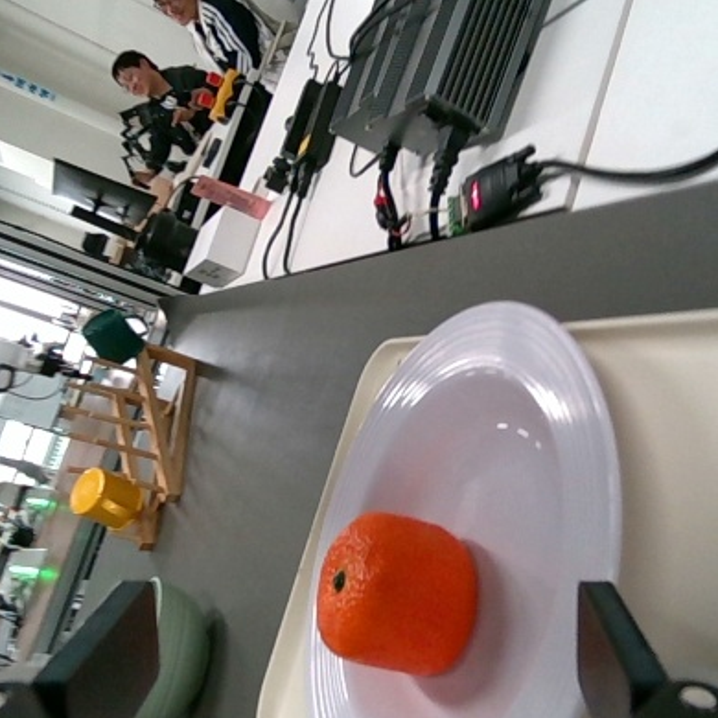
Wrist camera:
0.03 m of clearance, enough for the orange?
=> no
Find the distance between the orange and the camera. Use m.
=> 0.288 m
